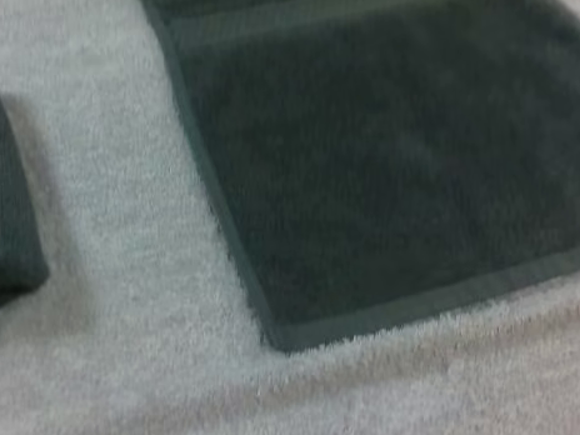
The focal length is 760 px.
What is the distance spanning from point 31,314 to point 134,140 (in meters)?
0.116

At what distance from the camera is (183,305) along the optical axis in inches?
15.97

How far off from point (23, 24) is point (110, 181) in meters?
0.121

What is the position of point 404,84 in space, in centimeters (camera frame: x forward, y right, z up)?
(48.3, 7.2, 8.4)

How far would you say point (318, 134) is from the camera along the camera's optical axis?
46.0 cm

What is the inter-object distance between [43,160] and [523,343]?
0.285 m

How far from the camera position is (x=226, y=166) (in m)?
0.444

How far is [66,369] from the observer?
15.16 inches

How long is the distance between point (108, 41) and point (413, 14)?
0.197 metres

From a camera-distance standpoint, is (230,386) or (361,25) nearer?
(230,386)

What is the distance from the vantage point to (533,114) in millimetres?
481

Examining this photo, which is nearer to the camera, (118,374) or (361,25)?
(118,374)

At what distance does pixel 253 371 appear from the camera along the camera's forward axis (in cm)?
39.4

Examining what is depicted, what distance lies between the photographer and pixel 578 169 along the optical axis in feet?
1.523

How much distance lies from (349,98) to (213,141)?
9.0 cm

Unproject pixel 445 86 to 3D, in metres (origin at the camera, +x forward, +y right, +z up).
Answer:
(0.485, 0.098, 0.082)

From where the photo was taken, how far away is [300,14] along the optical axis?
49.9 cm

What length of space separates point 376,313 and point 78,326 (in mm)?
158

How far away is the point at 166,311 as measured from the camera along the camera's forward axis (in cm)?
40.3

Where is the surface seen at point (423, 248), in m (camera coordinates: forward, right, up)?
(0.433, 0.076, -0.017)
